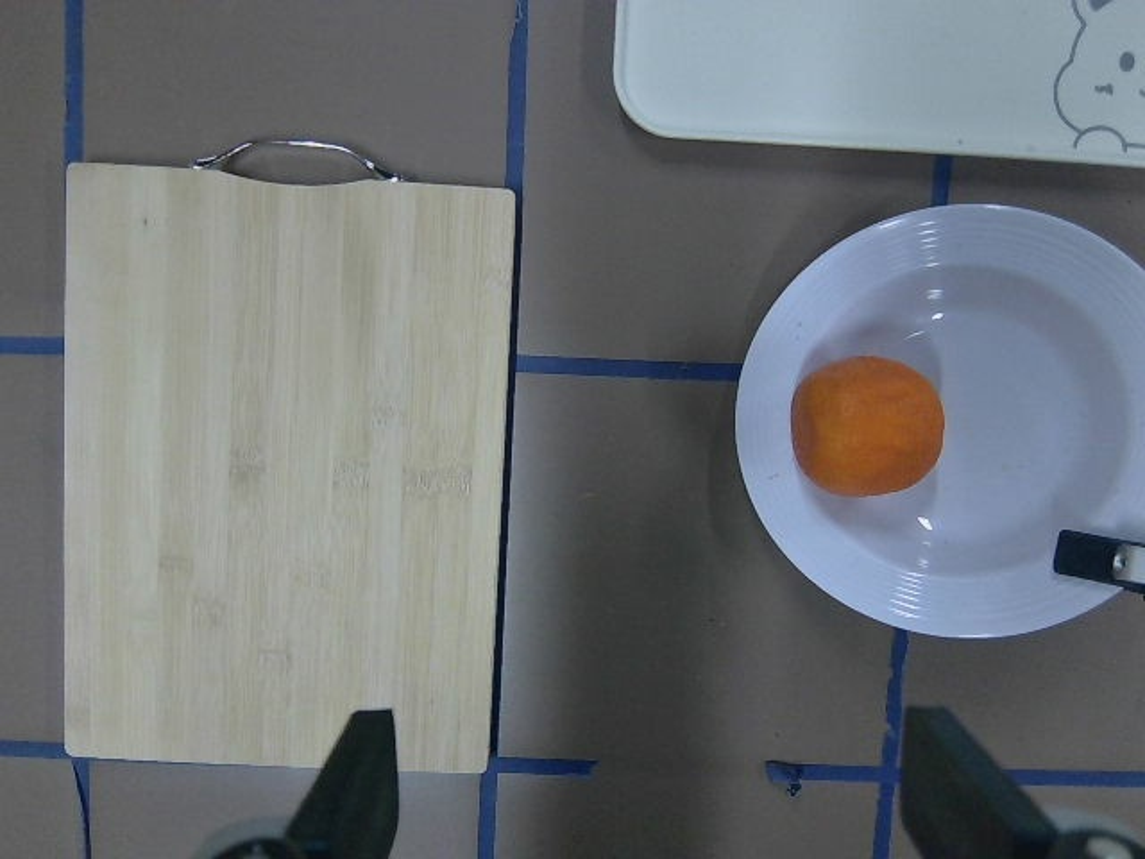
| the orange @ (868,421) span across | 7.6 cm |
| viewer distance to the orange @ (868,421) | 42.8 cm |
